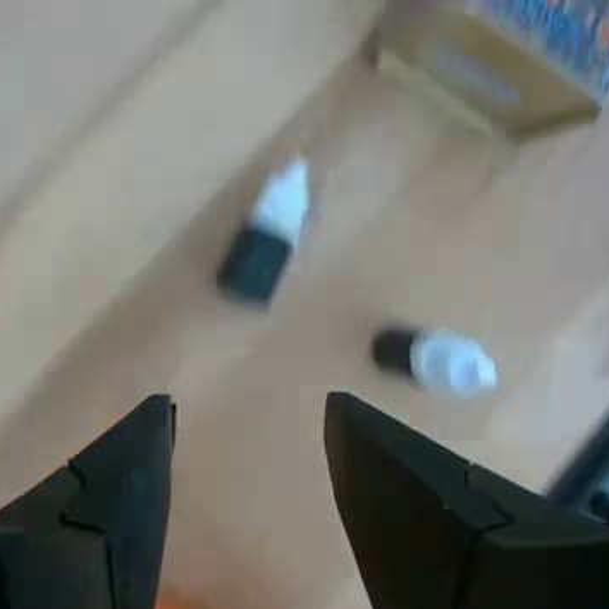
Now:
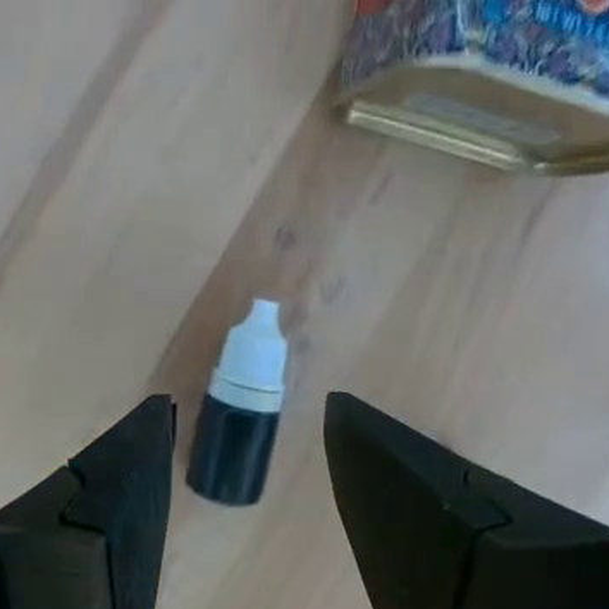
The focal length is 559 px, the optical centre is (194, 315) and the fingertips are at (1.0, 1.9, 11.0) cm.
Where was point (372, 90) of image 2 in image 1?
[403, 34]
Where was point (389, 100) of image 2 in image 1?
[411, 55]
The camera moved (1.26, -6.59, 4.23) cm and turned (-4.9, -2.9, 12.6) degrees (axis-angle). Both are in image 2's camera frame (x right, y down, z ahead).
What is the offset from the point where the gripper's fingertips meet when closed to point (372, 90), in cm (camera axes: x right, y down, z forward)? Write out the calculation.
In image 1: (403, 34)
Lens distortion: small
With the camera's turn undone = (403, 34) rotated by (4.9, 2.9, -12.6) degrees = (371, -80)
Shift in y = -80 - 90 = -170 px
Pixels from centre = -80 - 315 = -395 px
Depth = (focal length * move down - pixels from centre * move ahead) / shift = (559 * (-6.59) - (-395) * 4.23) / (-170) = (-3683.81 - (-1670.85)) / (-170) = -2012.96 / (-170) = 11.8 cm
Right of the camera = (x - centre x) * depth / focal length = (372 - 194) * 11.8 / 559 = 3.8 cm
Down from the camera = (y - centre y) * depth / focal length = (90 - 315) * 11.8 / 559 = -4.7 cm
Offset = (right, down, depth) - fingertips = (3.8, -4.7, 11.8) - (1.0, 1.9, 11.0) = (2.8, -6.6, 0.8) cm
Between the fingers? no
